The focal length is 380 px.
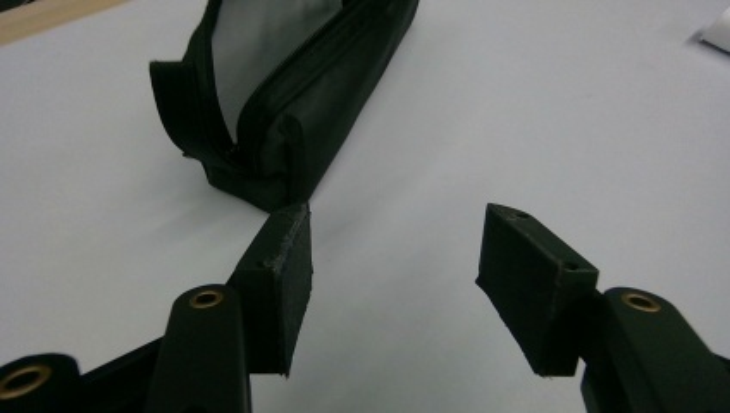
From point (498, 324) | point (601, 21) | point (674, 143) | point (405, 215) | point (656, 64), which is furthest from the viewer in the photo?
point (601, 21)

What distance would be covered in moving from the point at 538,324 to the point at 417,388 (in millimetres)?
90

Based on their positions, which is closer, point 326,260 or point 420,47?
point 326,260

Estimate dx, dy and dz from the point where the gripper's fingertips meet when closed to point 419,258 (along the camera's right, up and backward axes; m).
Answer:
(0.017, -0.018, -0.069)

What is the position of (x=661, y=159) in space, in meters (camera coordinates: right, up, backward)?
(0.176, 0.028, -0.220)

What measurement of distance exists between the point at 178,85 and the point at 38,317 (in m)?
0.125

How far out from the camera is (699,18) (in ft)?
0.993

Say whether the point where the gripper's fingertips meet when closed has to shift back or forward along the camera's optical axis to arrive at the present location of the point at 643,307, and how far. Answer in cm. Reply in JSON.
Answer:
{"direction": "back", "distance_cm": 4.6}

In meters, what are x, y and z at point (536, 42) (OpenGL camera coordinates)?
(0.130, 0.125, -0.283)

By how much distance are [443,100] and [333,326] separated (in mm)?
162

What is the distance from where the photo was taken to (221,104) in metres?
0.156

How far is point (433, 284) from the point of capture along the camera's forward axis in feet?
0.575

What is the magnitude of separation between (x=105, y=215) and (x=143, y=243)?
0.031 metres

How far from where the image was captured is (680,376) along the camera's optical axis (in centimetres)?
5.3

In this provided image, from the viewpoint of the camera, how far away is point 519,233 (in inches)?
3.39

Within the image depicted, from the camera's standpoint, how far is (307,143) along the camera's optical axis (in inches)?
6.85

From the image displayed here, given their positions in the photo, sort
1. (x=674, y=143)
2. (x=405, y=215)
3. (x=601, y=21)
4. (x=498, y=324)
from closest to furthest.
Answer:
(x=498, y=324), (x=405, y=215), (x=674, y=143), (x=601, y=21)

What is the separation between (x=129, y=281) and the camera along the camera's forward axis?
0.573 ft

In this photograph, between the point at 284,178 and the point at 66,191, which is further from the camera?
the point at 66,191

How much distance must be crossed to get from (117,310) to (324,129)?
0.126 meters

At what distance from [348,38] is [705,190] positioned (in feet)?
0.706

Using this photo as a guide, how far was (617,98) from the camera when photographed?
249 millimetres

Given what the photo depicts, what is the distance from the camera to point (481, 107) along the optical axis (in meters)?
0.244

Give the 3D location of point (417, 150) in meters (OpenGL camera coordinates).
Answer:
(0.031, 0.033, -0.222)

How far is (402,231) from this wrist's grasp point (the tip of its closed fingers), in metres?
0.078

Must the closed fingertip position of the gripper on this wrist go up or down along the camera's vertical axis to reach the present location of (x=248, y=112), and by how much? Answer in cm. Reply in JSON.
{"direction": "up", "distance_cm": 4.7}

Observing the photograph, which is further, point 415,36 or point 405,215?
point 415,36
